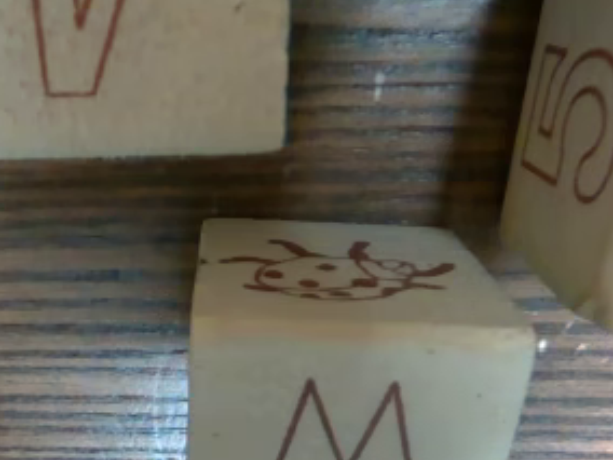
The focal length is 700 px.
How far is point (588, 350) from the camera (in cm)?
9.4
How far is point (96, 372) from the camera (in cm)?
9.8
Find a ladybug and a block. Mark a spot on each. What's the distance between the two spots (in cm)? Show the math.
Ladybug: at (352, 277), depth ≈ 7.1 cm
Block: at (363, 359), depth ≈ 6.2 cm
Difference across the image ≈ 0.8 cm
Depth difference = 7.1 - 6.2 = 0.9 cm
Straight-line distance = √(difference across the image² + depth difference²) = √(0.8² + 0.9²) = 1.2 cm
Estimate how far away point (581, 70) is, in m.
0.064
